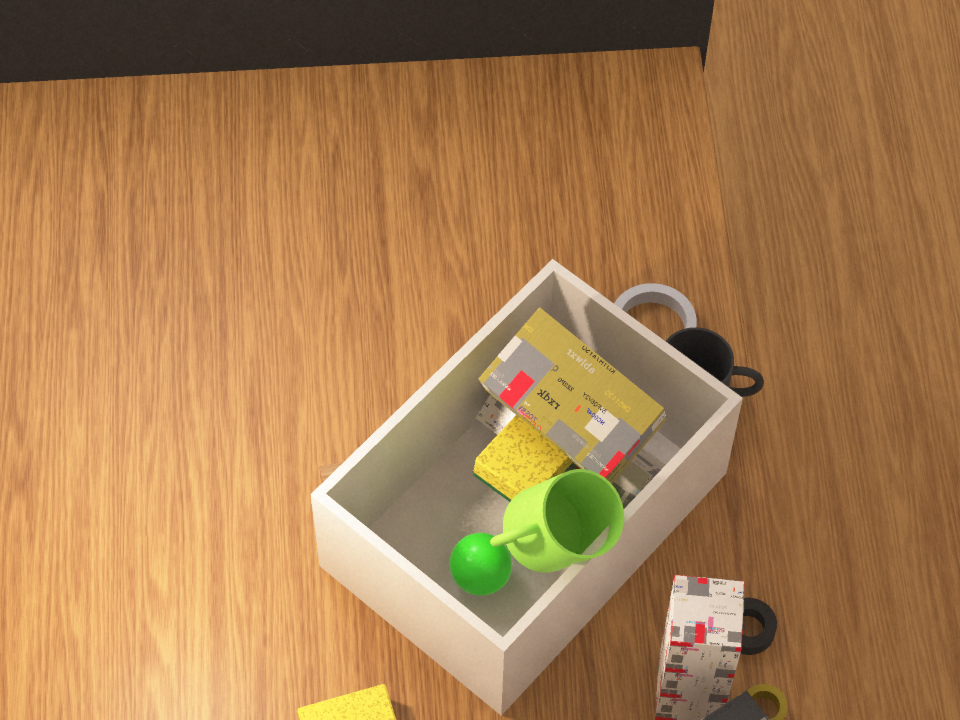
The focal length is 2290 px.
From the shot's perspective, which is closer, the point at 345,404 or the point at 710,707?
the point at 710,707

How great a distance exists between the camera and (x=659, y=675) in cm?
237.3

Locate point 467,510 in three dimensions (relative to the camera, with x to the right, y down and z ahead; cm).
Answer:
(-1.4, 16.5, 250.4)

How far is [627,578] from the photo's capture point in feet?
8.083

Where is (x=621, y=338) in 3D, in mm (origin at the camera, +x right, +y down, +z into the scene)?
(152, -23, 2462)

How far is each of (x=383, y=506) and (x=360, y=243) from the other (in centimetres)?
35.6

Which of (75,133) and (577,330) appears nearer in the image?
(577,330)

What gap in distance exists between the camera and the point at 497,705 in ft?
7.784

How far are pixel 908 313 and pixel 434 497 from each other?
54.50 inches

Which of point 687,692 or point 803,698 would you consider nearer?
point 687,692

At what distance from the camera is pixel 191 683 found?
240.3 centimetres

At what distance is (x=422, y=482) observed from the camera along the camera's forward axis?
8.271 feet

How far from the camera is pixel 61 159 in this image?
107.83 inches

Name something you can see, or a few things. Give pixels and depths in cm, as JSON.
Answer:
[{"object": "box", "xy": [573, 397], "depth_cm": 235.9}, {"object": "mug", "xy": [561, 520], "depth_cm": 236.5}]

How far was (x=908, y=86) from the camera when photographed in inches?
153.18

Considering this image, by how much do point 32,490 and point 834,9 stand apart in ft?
6.492

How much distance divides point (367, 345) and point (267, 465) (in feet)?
0.617

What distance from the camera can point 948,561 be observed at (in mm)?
3443
